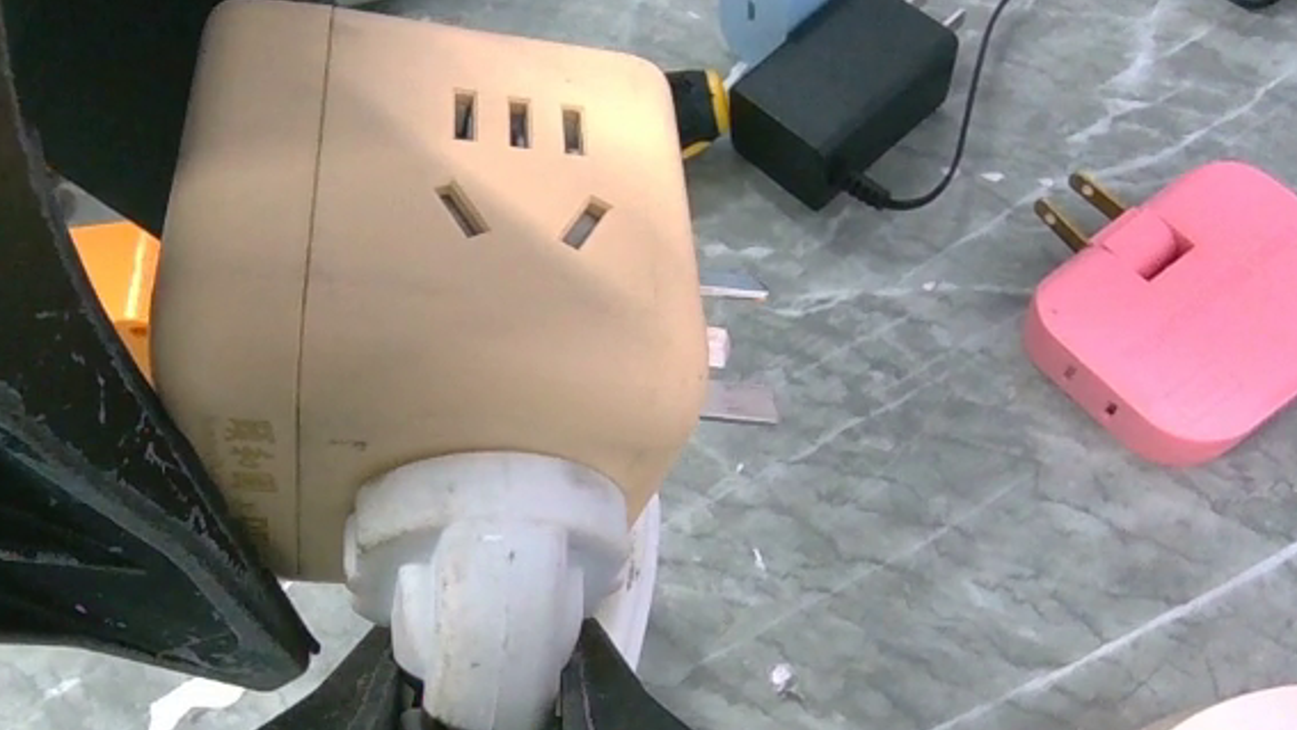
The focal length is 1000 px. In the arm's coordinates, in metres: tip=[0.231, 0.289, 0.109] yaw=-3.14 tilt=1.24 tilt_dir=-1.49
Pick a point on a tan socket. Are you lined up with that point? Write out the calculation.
Tan socket: at (426, 298)
Going straight down, the gripper lands at: (496, 637)
Gap right in the image ≈ 0.008 m, after correcting for the viewing angle (in raw pixels, the point is left of the landing spot)
Gap up in the image ≈ 0.022 m
Image right, in the arm's axes = (cos(yaw), sin(yaw)) = (cos(-3.14), sin(-3.14)) = (-1.000, -0.002)
Image up, in the arm's axes = (-sin(yaw), cos(yaw)) = (0.002, -1.000)
Move = gap right * image right + gap up * image up = 0.008 * (-1.000, -0.002) + 0.022 * (0.002, -1.000) = (-0.008, -0.022) m
New position = tip + move = (0.231, 0.289) + (-0.008, -0.022) = (0.223, 0.267) m
Length of the move = sqrt((-0.008)^2 + (-0.022)^2) = 0.023 m
Lined up (within 0.02 m)? 0.023 >= 0.02, so no
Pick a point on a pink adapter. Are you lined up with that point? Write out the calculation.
Pink adapter: at (1220, 298)
Going straight down, the gripper lands at: (496, 637)
Gap right in the image ≈ 0.147 m
Gap up in the image ≈ 0.090 m
Image right, in the arm's axes = (cos(yaw), sin(yaw)) = (cos(-3.14), sin(-3.14)) = (-1.000, -0.002)
Image up, in the arm's axes = (-sin(yaw), cos(yaw)) = (0.002, -1.000)
Move = gap right * image right + gap up * image up = 0.147 * (-1.000, -0.002) + 0.090 * (0.002, -1.000) = (-0.147, -0.090) m
New position = tip + move = (0.231, 0.289) + (-0.147, -0.090) = (0.084, 0.199) m
Length of the move = sqrt((-0.147)^2 + (-0.090)^2) = 0.172 m
Lined up (within 0.02 m)? 0.172 >= 0.02, so no
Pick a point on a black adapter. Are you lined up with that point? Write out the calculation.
Black adapter: at (836, 94)
Going straight down, the gripper lands at: (496, 637)
Gap right in the image ≈ 0.068 m
Gap up in the image ≈ 0.153 m
Image right, in the arm's axes = (cos(yaw), sin(yaw)) = (cos(-3.14), sin(-3.14)) = (-1.000, -0.002)
Image up, in the arm's axes = (-sin(yaw), cos(yaw)) = (0.002, -1.000)
Move = gap right * image right + gap up * image up = 0.068 * (-1.000, -0.002) + 0.153 * (0.002, -1.000) = (-0.068, -0.153) m
New position = tip + move = (0.231, 0.289) + (-0.068, -0.153) = (0.163, 0.136) m
Length of the move = sqrt((-0.068)^2 + (-0.153)^2) = 0.167 m
Lined up (within 0.02 m)? 0.167 >= 0.02, so no
